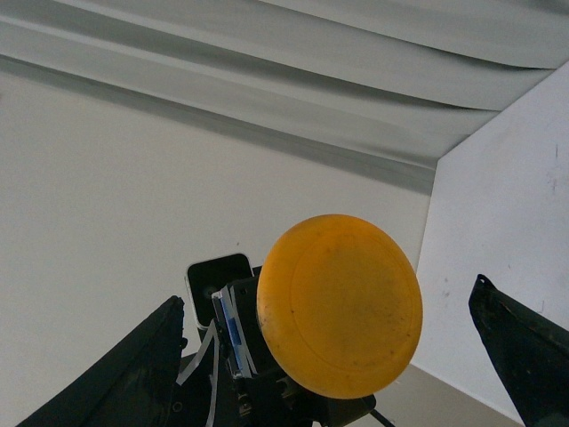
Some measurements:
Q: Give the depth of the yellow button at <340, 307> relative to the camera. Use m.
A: It's 0.075 m away.
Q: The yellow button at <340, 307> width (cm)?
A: Around 3.7 cm across.
